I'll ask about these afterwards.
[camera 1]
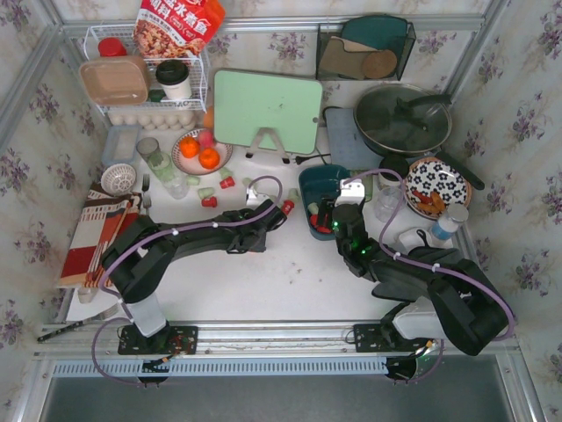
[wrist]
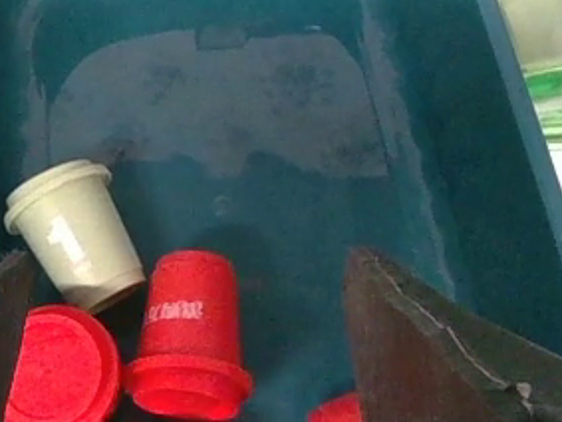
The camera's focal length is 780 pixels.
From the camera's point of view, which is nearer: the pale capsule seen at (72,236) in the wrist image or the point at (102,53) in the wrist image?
pale capsule seen at (72,236) in the wrist image
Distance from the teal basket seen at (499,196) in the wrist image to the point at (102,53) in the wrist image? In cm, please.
14.8
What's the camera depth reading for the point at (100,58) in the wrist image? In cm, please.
28.1
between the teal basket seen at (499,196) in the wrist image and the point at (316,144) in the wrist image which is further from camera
point at (316,144) in the wrist image
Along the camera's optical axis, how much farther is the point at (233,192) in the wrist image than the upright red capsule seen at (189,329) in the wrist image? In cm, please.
4.7
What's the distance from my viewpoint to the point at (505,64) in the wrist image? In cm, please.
21.5
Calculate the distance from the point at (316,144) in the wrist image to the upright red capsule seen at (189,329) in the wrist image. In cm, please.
8.6
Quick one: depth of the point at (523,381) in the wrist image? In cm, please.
8.8
